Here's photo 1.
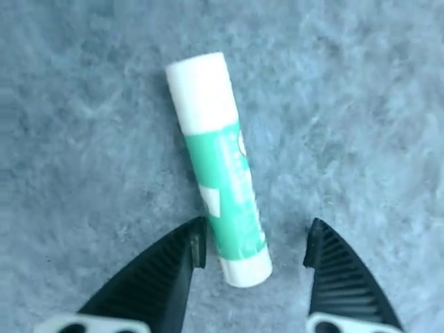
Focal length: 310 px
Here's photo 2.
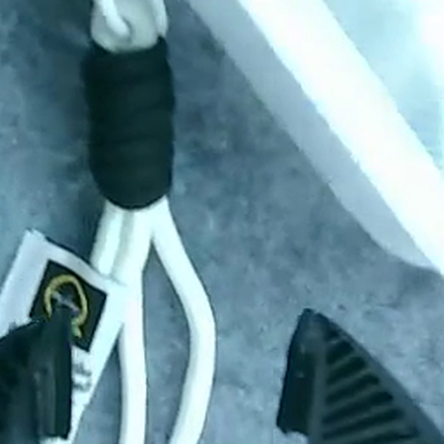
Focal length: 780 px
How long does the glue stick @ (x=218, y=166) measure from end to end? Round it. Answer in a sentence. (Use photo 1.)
Taking its longest dimension, the glue stick @ (x=218, y=166) measures about 3 inches.
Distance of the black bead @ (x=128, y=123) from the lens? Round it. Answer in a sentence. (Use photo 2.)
The black bead @ (x=128, y=123) appears at a camera distance of 6 inches.
